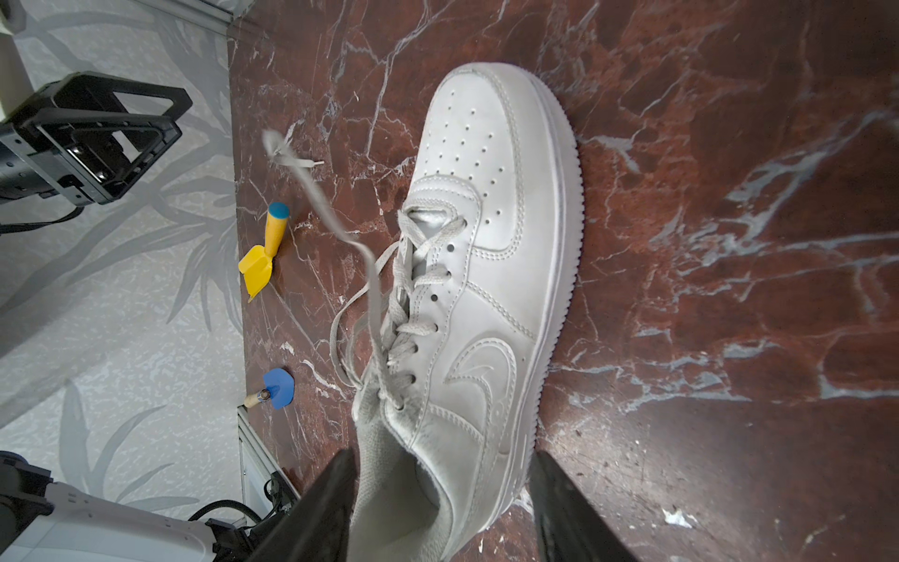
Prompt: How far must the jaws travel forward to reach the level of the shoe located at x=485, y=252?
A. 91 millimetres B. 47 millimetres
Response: A

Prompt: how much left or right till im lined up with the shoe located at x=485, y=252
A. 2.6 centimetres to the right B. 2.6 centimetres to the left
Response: A

